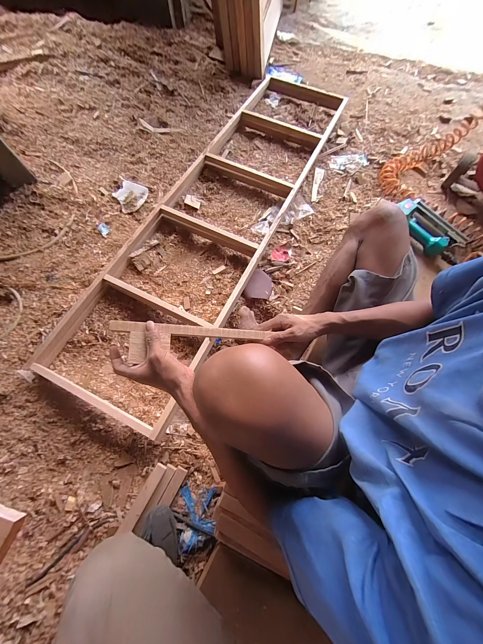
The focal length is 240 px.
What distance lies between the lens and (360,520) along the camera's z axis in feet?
0.719

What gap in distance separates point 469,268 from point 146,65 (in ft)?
5.006

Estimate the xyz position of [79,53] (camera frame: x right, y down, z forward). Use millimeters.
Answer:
(-727, -1210, 1062)

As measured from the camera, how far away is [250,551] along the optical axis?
43.8 cm

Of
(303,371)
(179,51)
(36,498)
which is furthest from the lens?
(179,51)

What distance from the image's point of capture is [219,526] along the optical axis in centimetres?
44.7

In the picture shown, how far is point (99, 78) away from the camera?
3.380ft

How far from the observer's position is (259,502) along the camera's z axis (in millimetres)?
305

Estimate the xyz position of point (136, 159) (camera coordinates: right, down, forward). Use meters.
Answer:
(-0.397, -0.614, 0.892)

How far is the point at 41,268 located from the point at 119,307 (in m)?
0.273

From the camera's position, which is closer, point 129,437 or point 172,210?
point 129,437

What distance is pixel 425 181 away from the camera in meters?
0.933

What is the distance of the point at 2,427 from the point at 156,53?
1.642 m

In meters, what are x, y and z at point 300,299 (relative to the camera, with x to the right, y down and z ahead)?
(0.180, -0.068, 0.725)

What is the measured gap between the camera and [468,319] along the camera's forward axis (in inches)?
10.10

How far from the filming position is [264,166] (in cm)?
92.7

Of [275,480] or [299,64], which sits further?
[299,64]

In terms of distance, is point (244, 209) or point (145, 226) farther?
point (244, 209)

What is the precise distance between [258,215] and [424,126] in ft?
3.053

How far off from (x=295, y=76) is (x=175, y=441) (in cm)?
165.9

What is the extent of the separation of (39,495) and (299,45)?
2.192 metres

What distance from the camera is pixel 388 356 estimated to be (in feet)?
1.183

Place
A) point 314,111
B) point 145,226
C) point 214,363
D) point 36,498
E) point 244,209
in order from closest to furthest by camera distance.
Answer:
1. point 214,363
2. point 36,498
3. point 145,226
4. point 244,209
5. point 314,111
